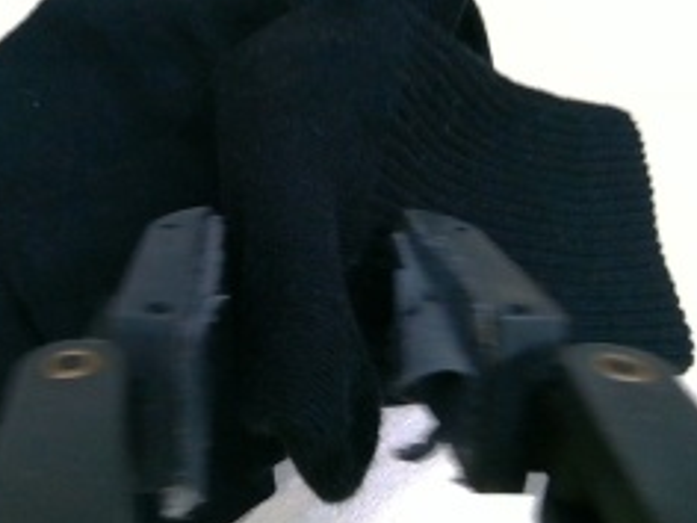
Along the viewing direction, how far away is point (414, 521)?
about 14.4 centimeters
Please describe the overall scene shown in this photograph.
Two dark gripper fingers extend in from the lower left and lower right, on either side of a fold of very dark knitted fabric. The fabric has a ribbed section on the right and fills much of the view. The background behind it is white or very pale.
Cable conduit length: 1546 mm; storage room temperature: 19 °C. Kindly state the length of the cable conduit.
The length of the cable conduit is 1546 mm.
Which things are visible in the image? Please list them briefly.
Dark knitted fabric, two gripper fingers, pale background
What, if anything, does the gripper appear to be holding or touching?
The gripper's fingers are positioned around a fold of dark knitted fabric, although firm contact cannot be confirmed.
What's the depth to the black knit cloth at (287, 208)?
about 9.9 centimeters
